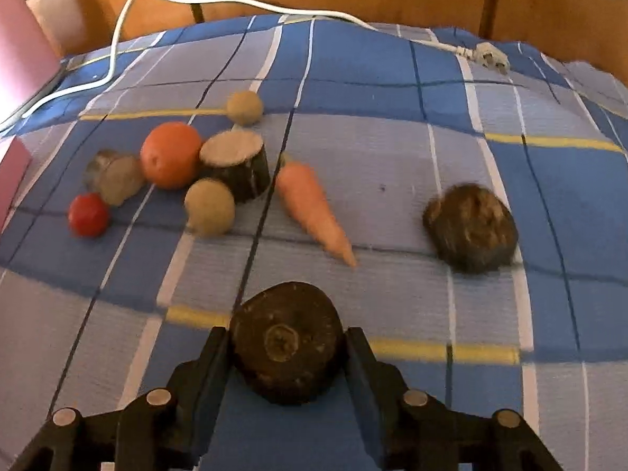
(1) With a barrier placed midway between the dark round fruit at column 470, row 226 and the small red fruit at column 88, row 214, which side of it in the image, right or left, would the arm reach to grab the small red fruit at column 88, row 214?
Solution: Left.
(2) To reach the small red fruit at column 88, row 214 from the image centre, should the gripper move towards or away from the image's left edge?
Solution: Towards.
(3) If the photo is revealed on screen with a downward wipe, which of the orange at column 171, row 147 or the dark round fruit at column 470, row 226 shows up first?
Solution: The orange.
(4) If you read the image row by row starting at the bottom edge, which of the cut dark stub at column 288, row 343 or the dark round fruit at column 470, row 226 comes up first?
Solution: The cut dark stub.
(5) Which side of the dark round fruit at column 470, row 226 would you tap to send it toward the middle of the picture, left or right?
Solution: Right.
